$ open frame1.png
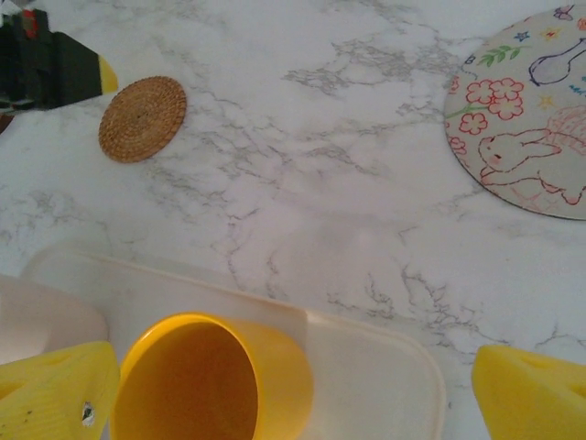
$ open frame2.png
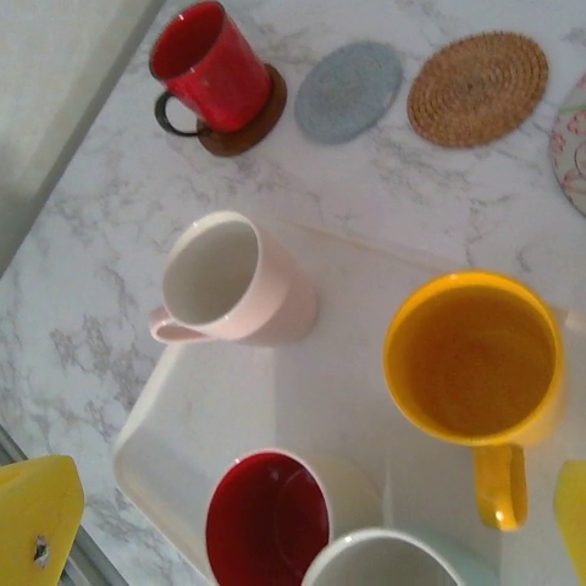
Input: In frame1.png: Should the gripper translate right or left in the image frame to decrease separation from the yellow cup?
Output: left
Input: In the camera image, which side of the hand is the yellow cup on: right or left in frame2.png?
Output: right
